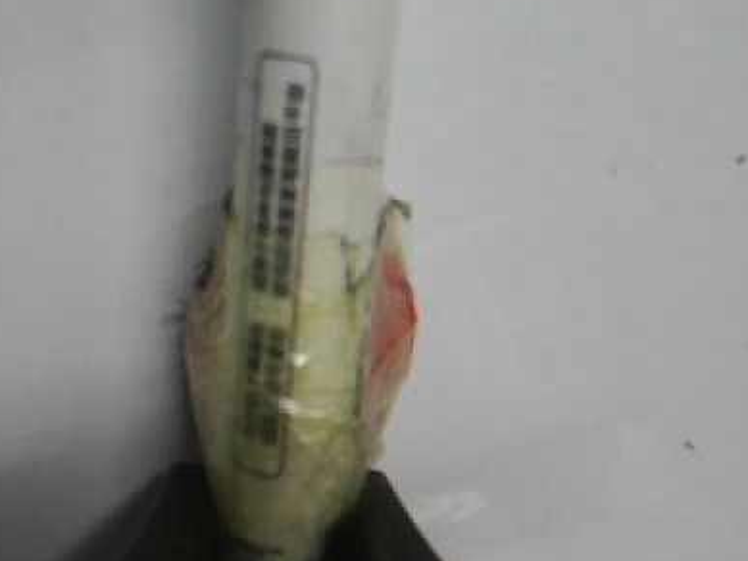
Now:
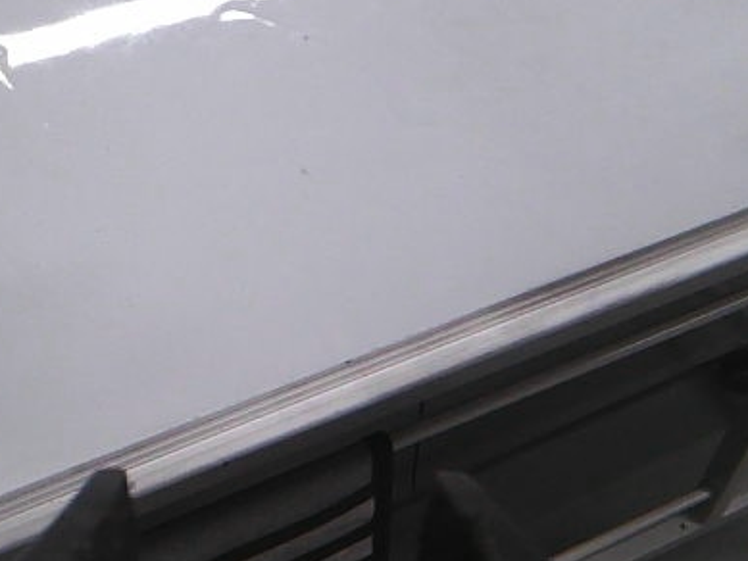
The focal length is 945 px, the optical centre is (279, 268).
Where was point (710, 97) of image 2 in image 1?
out of view
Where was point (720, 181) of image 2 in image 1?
out of view
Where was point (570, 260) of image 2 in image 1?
out of view
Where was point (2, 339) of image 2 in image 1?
out of view
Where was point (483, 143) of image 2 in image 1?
out of view
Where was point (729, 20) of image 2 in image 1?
out of view
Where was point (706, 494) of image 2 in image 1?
out of view
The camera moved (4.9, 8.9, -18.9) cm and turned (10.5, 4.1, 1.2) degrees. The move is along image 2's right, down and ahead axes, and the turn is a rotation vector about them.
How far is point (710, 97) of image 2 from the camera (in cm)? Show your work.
Match in image 1: out of view, so can't triangulate
Depth by eye: about 38.4 cm
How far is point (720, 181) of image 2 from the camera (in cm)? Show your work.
Match in image 1: out of view, so can't triangulate
Depth by eye: about 39.4 cm
